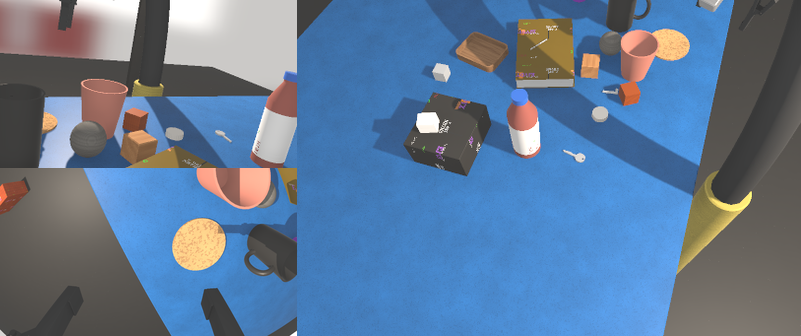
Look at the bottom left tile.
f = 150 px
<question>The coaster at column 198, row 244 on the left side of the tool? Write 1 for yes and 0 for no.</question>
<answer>0</answer>
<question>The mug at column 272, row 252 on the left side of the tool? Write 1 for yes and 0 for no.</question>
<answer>0</answer>
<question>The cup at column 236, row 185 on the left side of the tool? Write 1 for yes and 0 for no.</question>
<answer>0</answer>
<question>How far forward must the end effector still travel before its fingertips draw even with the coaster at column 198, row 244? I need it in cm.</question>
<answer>approximately 17.0 cm</answer>
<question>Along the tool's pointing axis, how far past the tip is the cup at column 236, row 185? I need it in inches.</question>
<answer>approximately 5.5 in</answer>
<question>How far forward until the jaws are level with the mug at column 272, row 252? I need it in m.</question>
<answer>approximately 0.103 m</answer>
